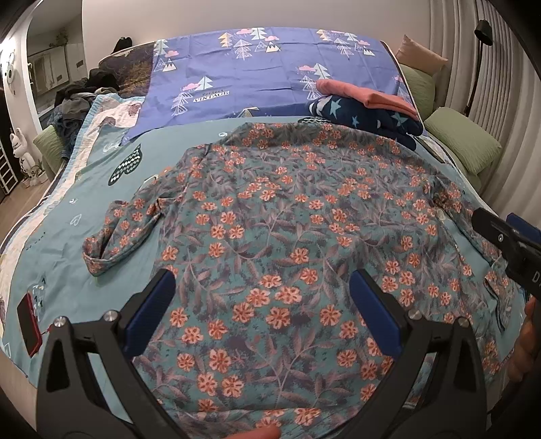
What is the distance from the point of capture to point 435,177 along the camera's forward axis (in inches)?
10.35

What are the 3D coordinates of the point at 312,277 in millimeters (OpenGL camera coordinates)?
(48, -61, -188)

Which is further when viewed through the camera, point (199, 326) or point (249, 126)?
point (249, 126)

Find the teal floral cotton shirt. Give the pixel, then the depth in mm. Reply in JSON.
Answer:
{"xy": [304, 220], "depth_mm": 237}

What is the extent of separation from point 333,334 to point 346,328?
1.3 centimetres

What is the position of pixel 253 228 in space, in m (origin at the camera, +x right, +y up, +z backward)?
(-0.009, -0.017, -0.231)

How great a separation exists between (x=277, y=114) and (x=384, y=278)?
66.8cm

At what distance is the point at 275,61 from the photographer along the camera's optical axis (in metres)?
0.85

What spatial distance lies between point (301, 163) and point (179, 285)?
0.26m

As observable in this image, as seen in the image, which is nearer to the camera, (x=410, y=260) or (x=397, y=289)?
(x=397, y=289)

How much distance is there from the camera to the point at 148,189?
30.5cm

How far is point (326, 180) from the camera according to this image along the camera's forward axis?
0.982 ft

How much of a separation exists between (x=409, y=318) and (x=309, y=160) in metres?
0.31

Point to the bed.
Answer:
[61, 257]

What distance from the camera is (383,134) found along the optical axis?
387 mm

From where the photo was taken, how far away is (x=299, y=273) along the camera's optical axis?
0.19m

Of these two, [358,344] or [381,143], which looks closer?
[358,344]

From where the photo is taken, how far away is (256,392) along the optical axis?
0.385 ft

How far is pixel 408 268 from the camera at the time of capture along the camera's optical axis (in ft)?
0.61
